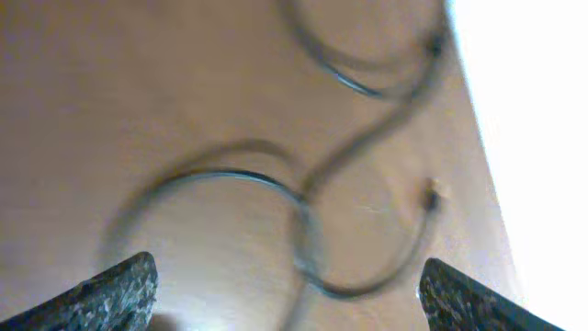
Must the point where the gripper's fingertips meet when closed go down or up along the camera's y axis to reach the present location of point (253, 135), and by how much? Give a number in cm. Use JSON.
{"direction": "up", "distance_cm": 5.4}

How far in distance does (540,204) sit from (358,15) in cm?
29.2

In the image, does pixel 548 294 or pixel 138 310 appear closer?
pixel 138 310

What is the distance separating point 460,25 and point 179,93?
25.0 cm

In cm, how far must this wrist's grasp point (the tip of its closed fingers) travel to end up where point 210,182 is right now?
11.0

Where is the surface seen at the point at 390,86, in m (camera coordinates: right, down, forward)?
(0.079, -0.066, 0.249)

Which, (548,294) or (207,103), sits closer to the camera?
(207,103)

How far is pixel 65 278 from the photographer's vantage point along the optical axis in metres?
0.16

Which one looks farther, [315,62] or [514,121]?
[514,121]

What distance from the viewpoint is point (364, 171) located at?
0.25 meters

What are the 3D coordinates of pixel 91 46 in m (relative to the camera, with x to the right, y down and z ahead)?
(-0.102, -0.060, 0.148)

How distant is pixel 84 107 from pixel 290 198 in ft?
0.45

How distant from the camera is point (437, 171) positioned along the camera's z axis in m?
0.30

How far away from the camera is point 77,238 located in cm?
15.9

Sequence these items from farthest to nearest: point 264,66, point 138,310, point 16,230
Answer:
point 264,66 → point 16,230 → point 138,310

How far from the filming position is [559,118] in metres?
0.26

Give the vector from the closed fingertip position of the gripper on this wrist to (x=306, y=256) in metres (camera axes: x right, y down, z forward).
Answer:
(0.009, 0.038, 0.141)

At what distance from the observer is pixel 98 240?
0.538 ft

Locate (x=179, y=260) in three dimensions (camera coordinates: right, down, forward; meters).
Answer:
(-0.074, 0.060, 0.188)

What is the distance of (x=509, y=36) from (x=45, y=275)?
359 mm

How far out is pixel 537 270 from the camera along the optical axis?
1.312ft

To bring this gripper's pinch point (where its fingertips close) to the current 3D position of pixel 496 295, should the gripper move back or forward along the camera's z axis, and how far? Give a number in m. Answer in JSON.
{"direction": "back", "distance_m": 0.026}

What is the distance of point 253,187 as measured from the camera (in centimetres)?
20.4

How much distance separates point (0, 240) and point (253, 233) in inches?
5.19

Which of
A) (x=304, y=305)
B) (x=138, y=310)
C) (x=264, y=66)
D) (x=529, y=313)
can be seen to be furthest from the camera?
(x=304, y=305)

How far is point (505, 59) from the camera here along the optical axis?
0.26 m

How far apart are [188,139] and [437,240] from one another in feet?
0.90
